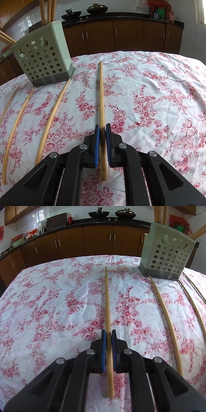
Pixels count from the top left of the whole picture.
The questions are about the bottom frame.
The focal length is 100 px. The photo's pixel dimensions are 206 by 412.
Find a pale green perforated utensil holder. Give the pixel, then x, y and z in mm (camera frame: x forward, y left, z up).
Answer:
[167, 258], at (170, -151, 120)

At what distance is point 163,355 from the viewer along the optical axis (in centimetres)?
10.3

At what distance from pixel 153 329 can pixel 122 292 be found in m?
0.088

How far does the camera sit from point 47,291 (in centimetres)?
18.8

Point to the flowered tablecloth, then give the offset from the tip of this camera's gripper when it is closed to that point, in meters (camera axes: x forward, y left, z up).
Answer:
(45, 309), offset (0.028, 0.113, 0.035)

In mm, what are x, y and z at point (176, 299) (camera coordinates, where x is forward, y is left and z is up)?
(168, -160, 22)

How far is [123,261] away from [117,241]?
1067 millimetres

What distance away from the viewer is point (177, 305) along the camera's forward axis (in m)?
0.156

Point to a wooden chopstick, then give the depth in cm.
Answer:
[107,301], 16.3 cm

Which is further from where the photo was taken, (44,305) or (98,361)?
(44,305)

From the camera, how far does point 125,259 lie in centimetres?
28.0

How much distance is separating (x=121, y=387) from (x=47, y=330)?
0.131m

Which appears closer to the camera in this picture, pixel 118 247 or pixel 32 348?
pixel 32 348

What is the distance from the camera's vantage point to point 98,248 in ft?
3.683

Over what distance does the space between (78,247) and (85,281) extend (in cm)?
121.2

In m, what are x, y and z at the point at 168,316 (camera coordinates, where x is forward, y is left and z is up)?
(0.136, -0.109, -0.012)

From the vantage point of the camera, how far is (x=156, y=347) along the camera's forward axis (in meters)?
0.111

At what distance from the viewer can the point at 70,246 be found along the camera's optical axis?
42.19 inches
